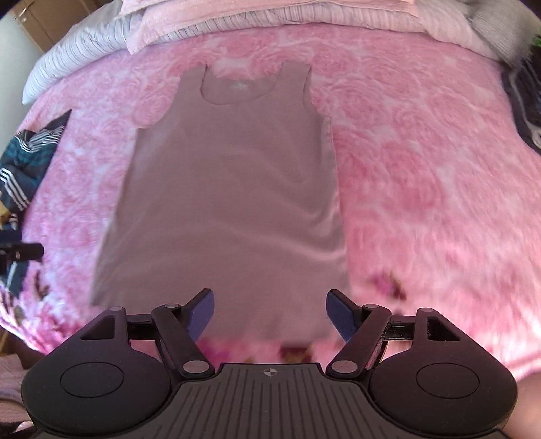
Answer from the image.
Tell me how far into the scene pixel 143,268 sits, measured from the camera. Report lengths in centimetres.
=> approximately 30.8 cm
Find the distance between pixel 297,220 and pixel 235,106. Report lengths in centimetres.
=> approximately 24.1 cm
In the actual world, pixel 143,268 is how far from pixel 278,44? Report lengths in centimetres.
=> approximately 53.4 cm
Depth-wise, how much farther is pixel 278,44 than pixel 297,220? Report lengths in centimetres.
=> approximately 14.4 cm
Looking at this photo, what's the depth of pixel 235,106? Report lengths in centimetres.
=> approximately 39.9 cm
